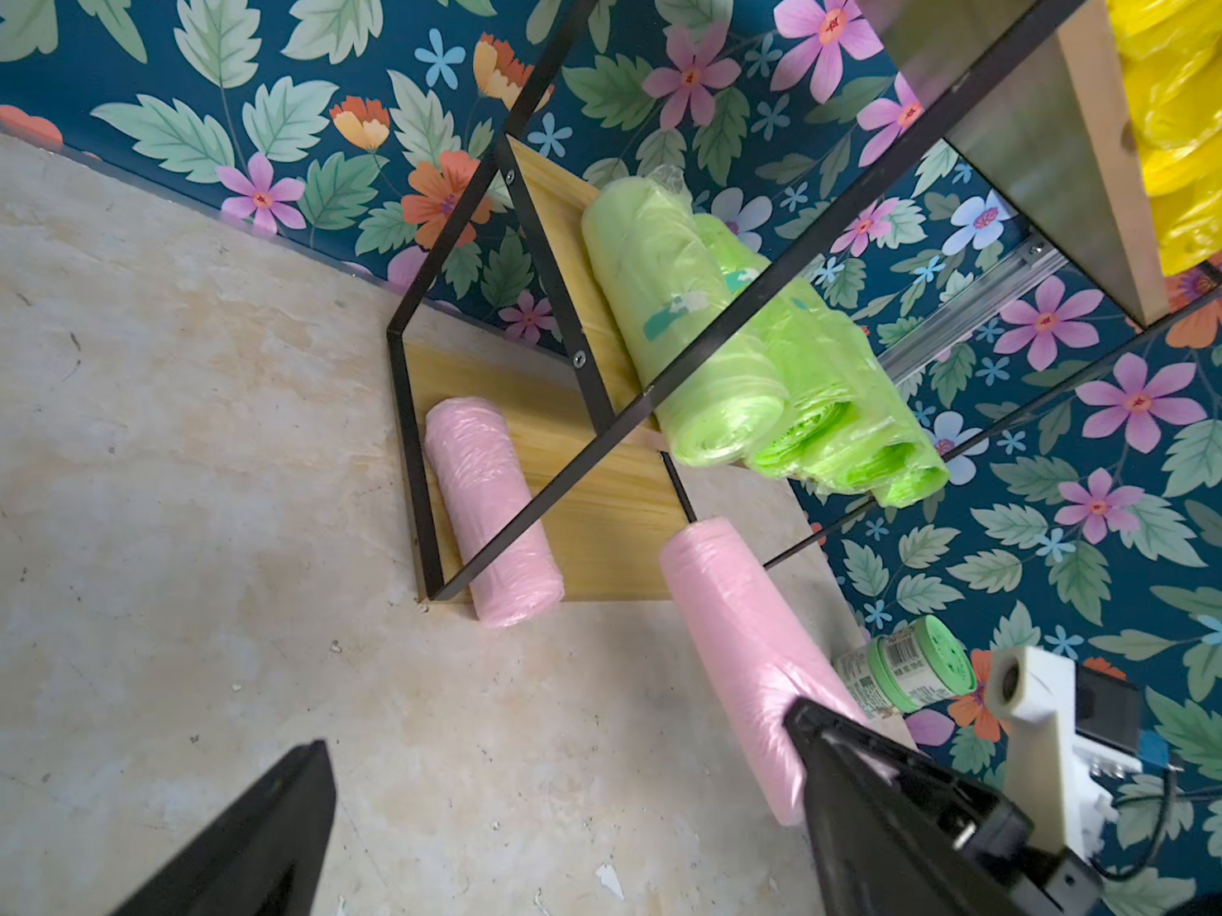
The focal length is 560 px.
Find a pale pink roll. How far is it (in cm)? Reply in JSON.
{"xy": [764, 658], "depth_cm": 26.0}
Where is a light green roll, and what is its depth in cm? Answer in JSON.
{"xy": [665, 286], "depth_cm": 24.2}
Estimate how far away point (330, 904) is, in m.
0.23
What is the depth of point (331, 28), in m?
0.36
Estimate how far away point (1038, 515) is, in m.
0.63
